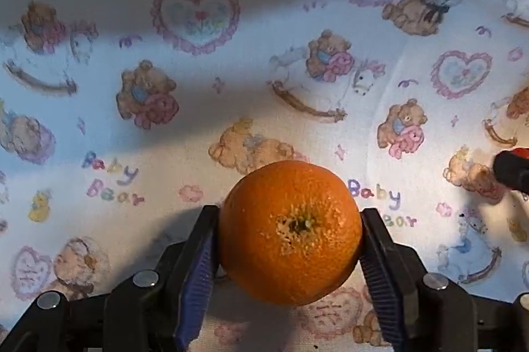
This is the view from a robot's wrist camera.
Prompt: Not the length, the width: how wide is the orange near (x=289, y=226) (centimeters)?
Response: Around 4.6 centimetres, I'd say.

Prompt: Measure how far the orange near (x=289, y=226) and the teddy-print cloth near (x=93, y=96) are from each other. Use centimeters.
Response: It's about 11.0 centimetres.

